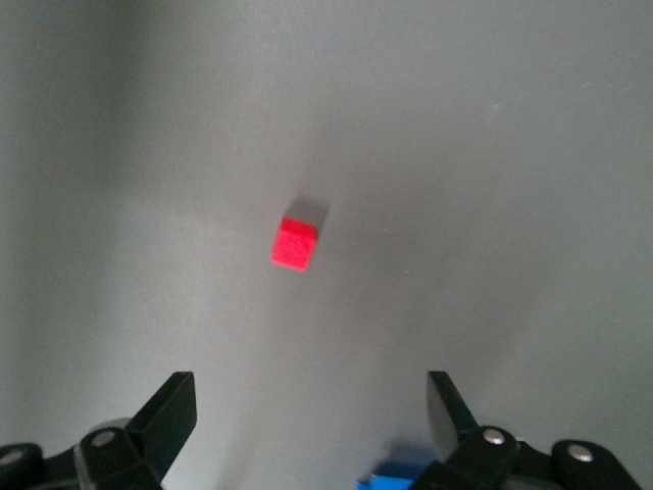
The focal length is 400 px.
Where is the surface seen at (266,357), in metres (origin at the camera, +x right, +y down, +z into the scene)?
(-0.075, 0.134, 0.477)

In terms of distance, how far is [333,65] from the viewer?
33.9cm

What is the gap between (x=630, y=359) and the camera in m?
0.51

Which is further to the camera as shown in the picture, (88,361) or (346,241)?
(88,361)

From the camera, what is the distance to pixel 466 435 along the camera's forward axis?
111 millimetres

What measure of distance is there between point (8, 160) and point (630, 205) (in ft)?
2.02

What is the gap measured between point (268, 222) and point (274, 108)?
11.0 centimetres

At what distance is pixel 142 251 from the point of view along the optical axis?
0.41m

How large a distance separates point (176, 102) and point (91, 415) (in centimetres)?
42.1

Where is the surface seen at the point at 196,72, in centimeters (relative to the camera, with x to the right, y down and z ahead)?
(-11.4, -14.9, 33.7)

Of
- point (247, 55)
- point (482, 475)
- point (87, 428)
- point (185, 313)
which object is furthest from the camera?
point (87, 428)

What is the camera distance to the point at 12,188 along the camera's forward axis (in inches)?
14.71

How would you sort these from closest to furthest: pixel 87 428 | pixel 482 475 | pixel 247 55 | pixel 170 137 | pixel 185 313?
pixel 482 475, pixel 247 55, pixel 170 137, pixel 185 313, pixel 87 428

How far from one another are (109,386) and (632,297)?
0.64 metres

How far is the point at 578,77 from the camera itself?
351 millimetres

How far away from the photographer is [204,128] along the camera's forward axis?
0.36 meters

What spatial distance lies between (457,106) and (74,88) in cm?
33.8

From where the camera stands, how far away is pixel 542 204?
1.328 feet

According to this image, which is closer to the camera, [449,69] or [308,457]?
[449,69]

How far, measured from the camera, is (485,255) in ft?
1.41

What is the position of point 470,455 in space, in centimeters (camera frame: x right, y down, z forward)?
(3.5, 5.1, 9.6)

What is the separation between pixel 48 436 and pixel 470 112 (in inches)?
25.53
